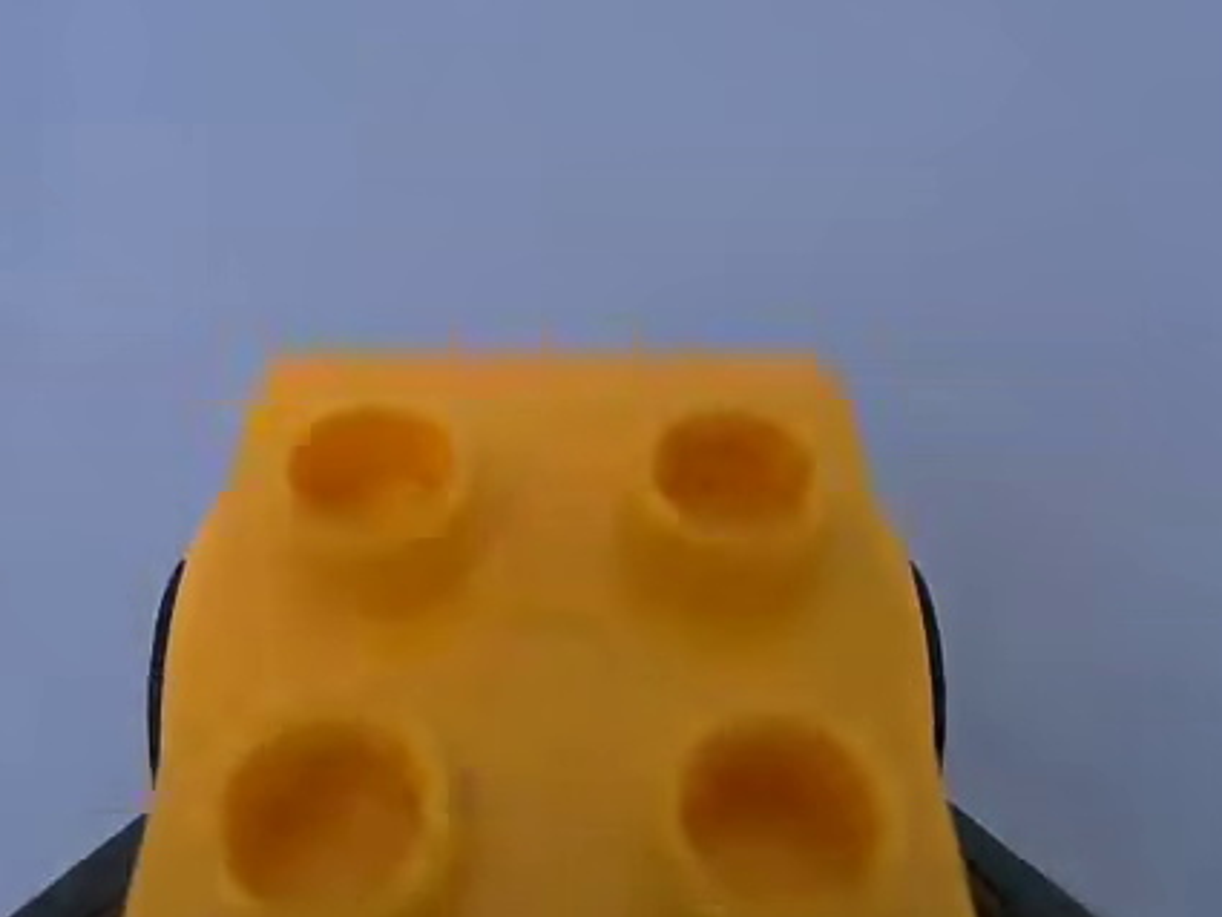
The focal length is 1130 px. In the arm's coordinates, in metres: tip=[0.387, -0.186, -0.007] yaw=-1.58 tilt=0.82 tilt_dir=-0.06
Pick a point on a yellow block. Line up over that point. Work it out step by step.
Yellow block: pixel (544, 651)
Where the gripper would land: (552, 872)
Error right in the image ≈ -0.001 m
Error up in the image ≈ 0.012 m
Image right, in the arm's axes = (cos(yaw), sin(yaw)) = (cos(-1.58), sin(-1.58)) = (-0.009, -1.000)
Image up, in the arm's axes = (-sin(yaw), cos(yaw)) = (1.000, -0.009)
Move = error right × image right + error up × image up = -0.001 × (-0.009, -1.000) + 0.012 × (1.000, -0.009) = (0.012, 0.001) m
Goal = tip + move = (0.387, -0.186) + (0.012, 0.001) = (0.399, -0.185) m
Distance to move = √(0.012² + 0.001²) = 0.012 m
Lined up already (within 0.02 m)? 0.012 < 0.02, so yes
